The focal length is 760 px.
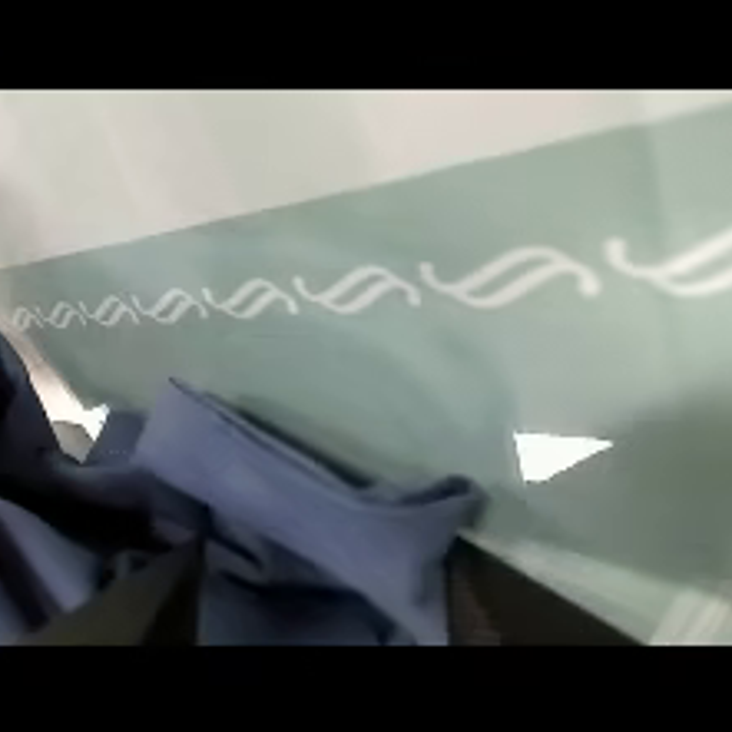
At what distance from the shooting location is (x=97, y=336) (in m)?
0.29

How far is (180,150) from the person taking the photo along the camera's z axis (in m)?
0.20

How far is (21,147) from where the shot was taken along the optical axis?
252 millimetres

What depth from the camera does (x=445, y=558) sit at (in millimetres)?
188

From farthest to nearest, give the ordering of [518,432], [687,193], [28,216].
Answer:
[28,216] → [518,432] → [687,193]

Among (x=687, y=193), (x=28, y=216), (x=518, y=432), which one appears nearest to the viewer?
(x=687, y=193)

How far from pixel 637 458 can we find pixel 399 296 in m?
0.06

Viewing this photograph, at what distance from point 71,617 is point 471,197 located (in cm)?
10.9

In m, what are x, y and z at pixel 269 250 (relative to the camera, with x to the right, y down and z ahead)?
(-0.024, -0.029, 0.192)

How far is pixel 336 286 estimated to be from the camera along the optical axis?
182mm

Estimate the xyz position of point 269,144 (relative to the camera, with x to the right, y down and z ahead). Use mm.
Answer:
(-22, -50, 173)

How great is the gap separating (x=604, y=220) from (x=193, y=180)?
111mm

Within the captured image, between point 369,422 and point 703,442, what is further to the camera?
point 369,422

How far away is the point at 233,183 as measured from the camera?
0.618 ft

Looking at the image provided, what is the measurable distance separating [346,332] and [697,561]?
0.300ft

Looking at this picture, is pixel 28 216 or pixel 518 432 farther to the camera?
pixel 28 216

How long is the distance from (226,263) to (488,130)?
0.302ft

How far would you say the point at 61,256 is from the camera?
27.3 cm

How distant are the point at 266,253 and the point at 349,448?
0.06 metres

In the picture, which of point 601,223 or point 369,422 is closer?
point 601,223

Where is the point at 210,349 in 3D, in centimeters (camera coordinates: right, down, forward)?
(-4.8, -0.5, 23.5)

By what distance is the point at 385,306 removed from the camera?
0.17 m

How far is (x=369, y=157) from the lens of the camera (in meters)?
0.16
